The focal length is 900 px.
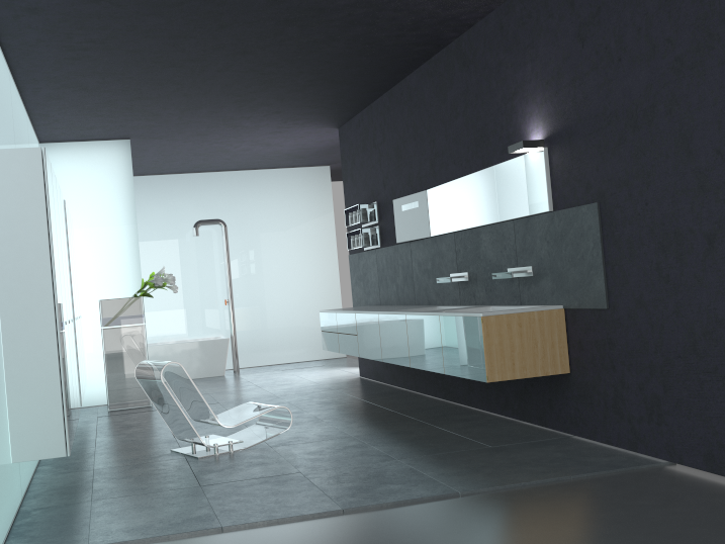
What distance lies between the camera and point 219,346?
15.7 metres

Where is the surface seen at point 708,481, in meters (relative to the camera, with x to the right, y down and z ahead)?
(2.16, 1.31, 5.72)

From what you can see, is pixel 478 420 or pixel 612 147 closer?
pixel 612 147

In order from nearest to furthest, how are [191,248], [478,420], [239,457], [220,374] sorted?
[239,457] → [478,420] → [220,374] → [191,248]

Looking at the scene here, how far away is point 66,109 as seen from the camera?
10581 mm

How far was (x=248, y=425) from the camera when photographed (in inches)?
376

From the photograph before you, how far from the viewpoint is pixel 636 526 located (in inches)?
192

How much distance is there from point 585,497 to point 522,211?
3076 mm

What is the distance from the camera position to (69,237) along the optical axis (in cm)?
980

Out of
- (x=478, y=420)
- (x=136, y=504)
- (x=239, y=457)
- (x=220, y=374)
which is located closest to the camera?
(x=136, y=504)

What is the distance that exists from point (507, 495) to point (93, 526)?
2649 mm

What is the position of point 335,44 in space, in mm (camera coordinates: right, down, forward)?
(-273, -2252, 8895)

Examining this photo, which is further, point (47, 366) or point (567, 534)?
point (47, 366)

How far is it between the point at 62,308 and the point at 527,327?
370 cm

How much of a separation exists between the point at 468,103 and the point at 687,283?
12.1ft

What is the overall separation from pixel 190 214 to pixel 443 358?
971 centimetres

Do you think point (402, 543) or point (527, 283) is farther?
point (527, 283)

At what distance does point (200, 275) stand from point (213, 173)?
1959 millimetres

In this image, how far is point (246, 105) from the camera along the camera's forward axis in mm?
11335

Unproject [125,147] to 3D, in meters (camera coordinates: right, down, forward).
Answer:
(-3.41, -1.80, 12.77)

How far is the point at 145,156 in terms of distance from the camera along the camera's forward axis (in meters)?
14.5

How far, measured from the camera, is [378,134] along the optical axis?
1179 centimetres

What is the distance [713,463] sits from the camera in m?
5.80
